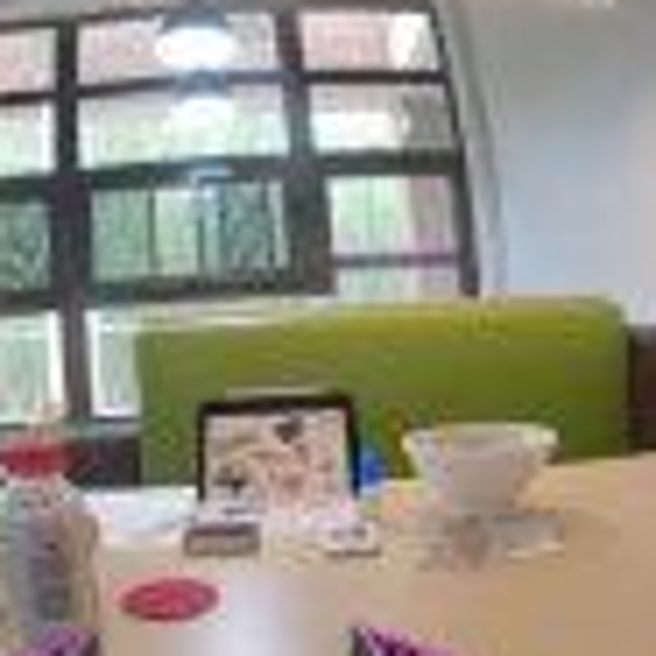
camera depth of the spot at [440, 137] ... 363 cm.
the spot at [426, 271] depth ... 353 cm.
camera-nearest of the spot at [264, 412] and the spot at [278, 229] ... The spot at [264, 412].
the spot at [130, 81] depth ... 327 cm.
